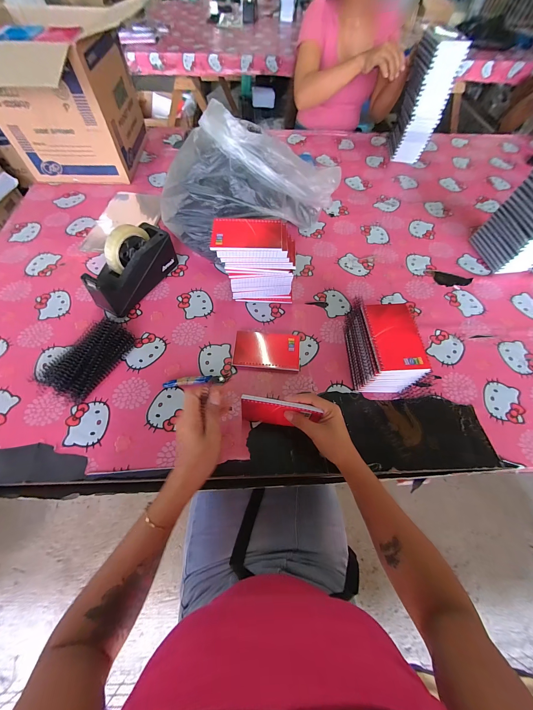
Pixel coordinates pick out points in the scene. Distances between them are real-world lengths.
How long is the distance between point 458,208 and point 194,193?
2.667ft

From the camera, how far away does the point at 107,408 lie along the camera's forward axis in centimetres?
49.0

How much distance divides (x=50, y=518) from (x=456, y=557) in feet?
6.23

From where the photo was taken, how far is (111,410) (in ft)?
1.60

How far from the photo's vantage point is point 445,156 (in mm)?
976

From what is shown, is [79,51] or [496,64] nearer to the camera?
[79,51]

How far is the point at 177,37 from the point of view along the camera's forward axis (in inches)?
65.65

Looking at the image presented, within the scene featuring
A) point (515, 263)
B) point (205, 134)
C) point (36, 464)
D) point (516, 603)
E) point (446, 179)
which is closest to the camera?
point (36, 464)

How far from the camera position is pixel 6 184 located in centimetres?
177.9

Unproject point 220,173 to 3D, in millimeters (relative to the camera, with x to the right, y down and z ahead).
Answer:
(-96, -386, 553)

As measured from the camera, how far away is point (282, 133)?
106.4cm

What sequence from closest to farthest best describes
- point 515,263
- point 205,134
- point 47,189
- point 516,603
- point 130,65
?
point 205,134
point 515,263
point 47,189
point 516,603
point 130,65

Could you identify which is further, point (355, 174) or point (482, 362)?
point (355, 174)

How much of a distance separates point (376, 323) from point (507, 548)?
159.4 centimetres

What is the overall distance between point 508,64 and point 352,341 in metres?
2.59

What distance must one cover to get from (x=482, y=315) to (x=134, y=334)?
2.640 feet

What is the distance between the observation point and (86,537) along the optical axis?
1.10m

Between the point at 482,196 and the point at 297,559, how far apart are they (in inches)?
46.81

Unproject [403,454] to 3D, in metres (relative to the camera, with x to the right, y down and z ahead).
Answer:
(0.242, 0.176, 0.465)

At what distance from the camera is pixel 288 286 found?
0.59 meters

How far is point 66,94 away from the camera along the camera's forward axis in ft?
2.13

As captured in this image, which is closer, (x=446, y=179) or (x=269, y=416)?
(x=269, y=416)

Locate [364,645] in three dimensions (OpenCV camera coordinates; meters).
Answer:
(0.091, 0.269, 0.247)
